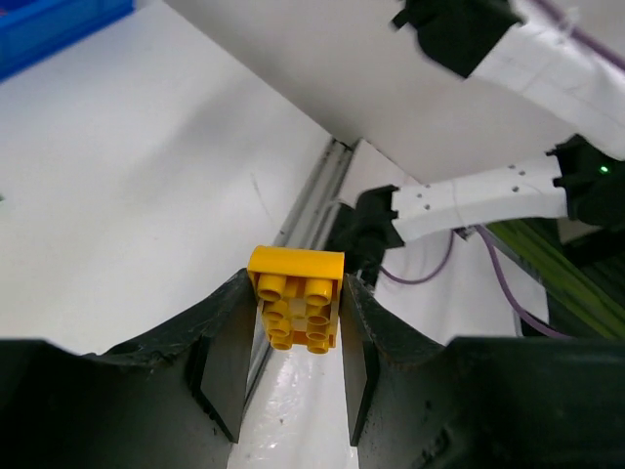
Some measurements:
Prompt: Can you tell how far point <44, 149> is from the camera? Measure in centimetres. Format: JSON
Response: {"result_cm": 45.4}

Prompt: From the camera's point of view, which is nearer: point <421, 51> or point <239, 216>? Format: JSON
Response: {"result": "point <421, 51>"}

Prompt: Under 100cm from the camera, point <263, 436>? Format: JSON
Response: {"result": true}

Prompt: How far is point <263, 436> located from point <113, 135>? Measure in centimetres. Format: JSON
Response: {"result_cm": 42.9}

